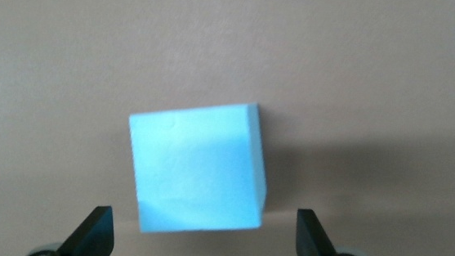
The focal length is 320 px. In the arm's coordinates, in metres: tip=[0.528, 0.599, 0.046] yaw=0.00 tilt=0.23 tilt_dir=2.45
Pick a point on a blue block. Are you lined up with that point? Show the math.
Blue block: pixel (198, 169)
Going straight down, the gripper lands at: (207, 215)
Error right in the image ≈ 0.000 m
Error up in the image ≈ 0.027 m
Image right, in the arm's axes = (cos(yaw), sin(yaw)) = (cos(0.00), sin(0.00)) = (1.000, 0.000)
Image up, in the arm's axes = (-sin(yaw), cos(yaw)) = (0.000, 1.000)
Move = error right × image right + error up × image up = 0.000 × (1.000, 0.000) + 0.027 × (0.000, 1.000) = (0.000, 0.027) m
New position = tip + move = (0.528, 0.599) + (0.000, 0.027) = (0.528, 0.626) m
Distance to move = √(0.000² + 0.027²) = 0.027 m
Lined up (within 0.02 m)? 0.027 ≥ 0.02, so no
